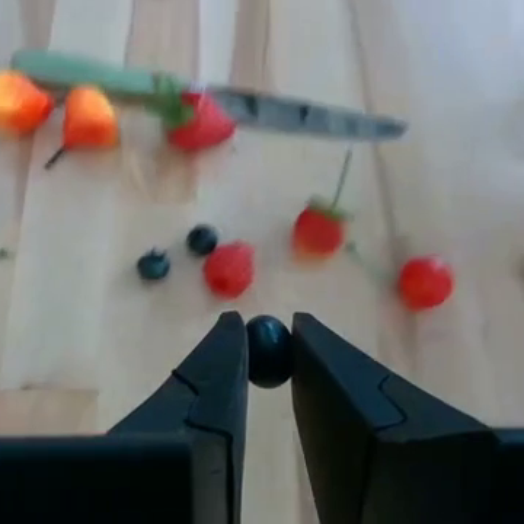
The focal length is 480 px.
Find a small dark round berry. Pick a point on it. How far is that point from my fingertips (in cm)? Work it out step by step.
Where the fingertips would meet: at (277, 341), depth ≈ 10.9 cm
Small dark round berry: at (268, 347), depth ≈ 10.3 cm
Forward = object depth - fingertip depth = 10.3 - 10.9 = -0.6 cm
Right of the fingertips ≈ -0.3 cm
Down from the fingertips ≈ 0.0 cm
Straight-line distance = √(forward² + right² + down²) = √((-0.6)² + (-0.3)² + 0.0²) = 0.7 cm
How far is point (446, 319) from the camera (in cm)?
23.4
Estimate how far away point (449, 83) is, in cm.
28.6
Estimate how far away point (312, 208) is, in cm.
23.1
